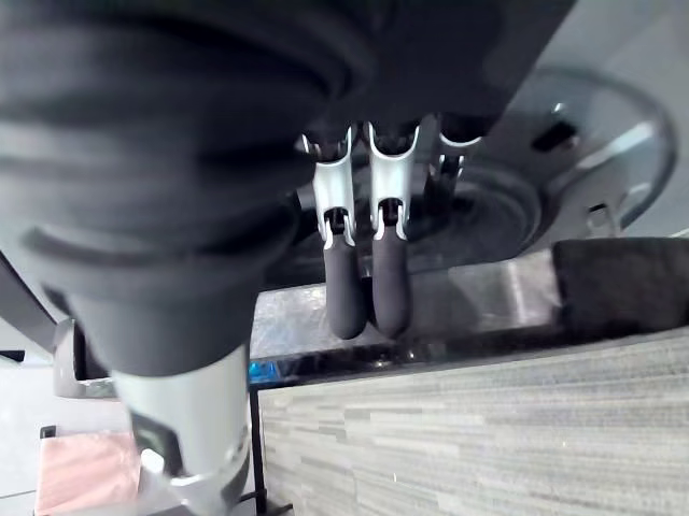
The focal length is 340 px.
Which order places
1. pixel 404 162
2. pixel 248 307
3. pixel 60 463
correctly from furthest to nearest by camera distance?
pixel 60 463
pixel 404 162
pixel 248 307

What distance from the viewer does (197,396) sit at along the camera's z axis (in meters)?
0.068

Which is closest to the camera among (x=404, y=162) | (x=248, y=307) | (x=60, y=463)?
(x=248, y=307)

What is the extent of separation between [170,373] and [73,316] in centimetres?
17.3

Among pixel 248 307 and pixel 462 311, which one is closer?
pixel 248 307

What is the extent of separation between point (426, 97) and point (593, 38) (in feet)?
0.251

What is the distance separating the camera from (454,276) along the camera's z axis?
16.3 centimetres

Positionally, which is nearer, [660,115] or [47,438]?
[660,115]

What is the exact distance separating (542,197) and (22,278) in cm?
25.9

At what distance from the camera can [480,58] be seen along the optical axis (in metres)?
0.061

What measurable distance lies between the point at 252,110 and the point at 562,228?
0.173 metres

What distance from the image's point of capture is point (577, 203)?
0.518ft

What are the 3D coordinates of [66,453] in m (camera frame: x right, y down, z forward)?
(-0.843, 0.572, 1.085)

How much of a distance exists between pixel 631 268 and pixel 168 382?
0.549 ft

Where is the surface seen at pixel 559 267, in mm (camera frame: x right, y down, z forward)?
(97, -3, 144)

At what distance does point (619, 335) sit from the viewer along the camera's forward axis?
13.0 centimetres

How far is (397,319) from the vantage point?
13.5 cm

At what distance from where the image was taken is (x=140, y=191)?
4.5 cm

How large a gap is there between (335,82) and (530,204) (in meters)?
0.131

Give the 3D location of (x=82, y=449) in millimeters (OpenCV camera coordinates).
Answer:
(-805, 572, 1105)

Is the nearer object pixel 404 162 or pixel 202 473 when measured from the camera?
pixel 202 473

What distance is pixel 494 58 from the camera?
61 millimetres

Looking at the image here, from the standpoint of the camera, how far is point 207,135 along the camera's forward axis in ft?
0.147
